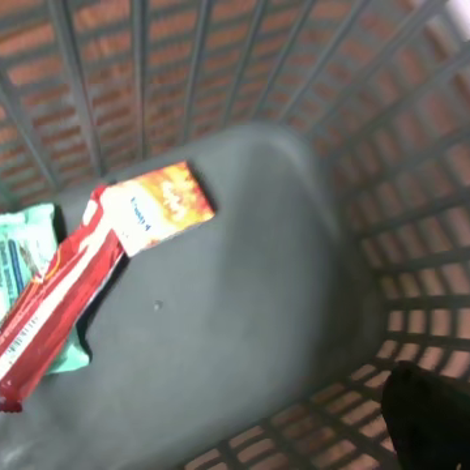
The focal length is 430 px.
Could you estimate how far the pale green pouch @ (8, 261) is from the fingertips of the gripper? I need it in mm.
252 millimetres.
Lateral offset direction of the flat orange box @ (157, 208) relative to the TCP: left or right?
Left.
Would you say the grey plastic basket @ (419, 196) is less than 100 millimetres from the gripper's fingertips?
No.
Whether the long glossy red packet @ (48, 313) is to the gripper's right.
No.
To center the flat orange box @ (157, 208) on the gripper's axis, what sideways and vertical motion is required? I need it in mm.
Left: 22 millimetres and down: 49 millimetres.
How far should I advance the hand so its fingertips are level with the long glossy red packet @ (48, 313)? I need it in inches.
6.6 inches.
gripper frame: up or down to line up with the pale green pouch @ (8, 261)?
Down.
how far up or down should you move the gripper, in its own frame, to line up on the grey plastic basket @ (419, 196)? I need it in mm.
Down: 31 millimetres.
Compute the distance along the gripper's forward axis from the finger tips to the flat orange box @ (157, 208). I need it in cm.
22.2 centimetres.
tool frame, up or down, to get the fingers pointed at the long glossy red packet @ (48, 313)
Down.
